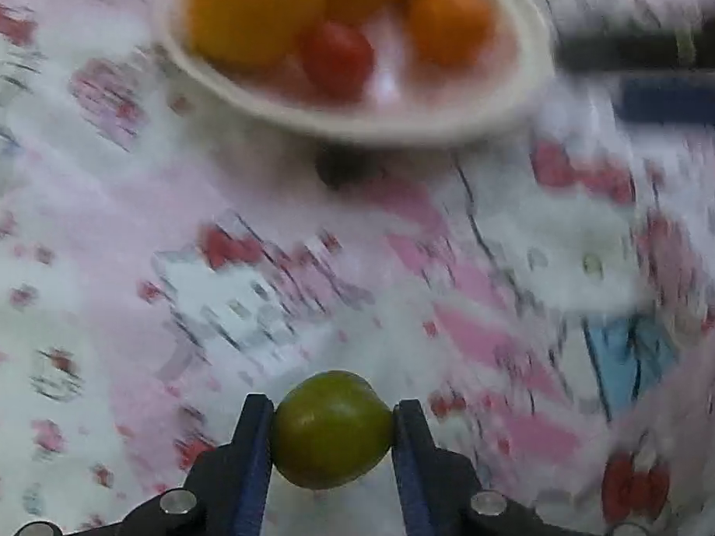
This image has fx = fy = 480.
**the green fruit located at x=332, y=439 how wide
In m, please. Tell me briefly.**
The true width of the green fruit located at x=332, y=439 is 0.032 m.

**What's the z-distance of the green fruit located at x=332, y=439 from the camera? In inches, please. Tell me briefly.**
From the lens, the green fruit located at x=332, y=439 is about 4.3 in away.

